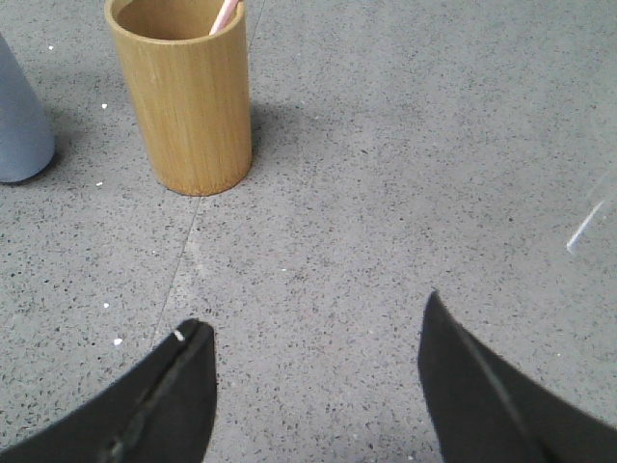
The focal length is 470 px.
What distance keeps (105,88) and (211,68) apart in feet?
0.672

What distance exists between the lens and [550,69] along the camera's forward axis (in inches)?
19.03

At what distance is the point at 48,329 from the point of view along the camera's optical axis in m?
0.296

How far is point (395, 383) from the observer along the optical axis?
0.932ft

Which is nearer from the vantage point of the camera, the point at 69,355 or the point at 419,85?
the point at 69,355

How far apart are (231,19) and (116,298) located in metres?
0.194

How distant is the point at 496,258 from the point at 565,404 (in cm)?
28.4

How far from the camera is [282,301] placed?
31.4 centimetres

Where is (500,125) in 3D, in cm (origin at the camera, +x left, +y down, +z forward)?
(-17.5, -8.5, 42.9)

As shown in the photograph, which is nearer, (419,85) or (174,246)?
(174,246)

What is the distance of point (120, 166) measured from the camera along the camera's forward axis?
381mm

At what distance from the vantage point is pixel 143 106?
304 millimetres

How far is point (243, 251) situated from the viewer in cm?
33.6

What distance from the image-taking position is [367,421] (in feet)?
0.887

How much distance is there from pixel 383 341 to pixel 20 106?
29.2 cm

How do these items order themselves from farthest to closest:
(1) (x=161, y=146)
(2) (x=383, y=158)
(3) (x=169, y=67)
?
(2) (x=383, y=158) > (1) (x=161, y=146) > (3) (x=169, y=67)

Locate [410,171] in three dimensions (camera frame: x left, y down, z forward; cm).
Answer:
(-8.6, -4.0, 39.0)
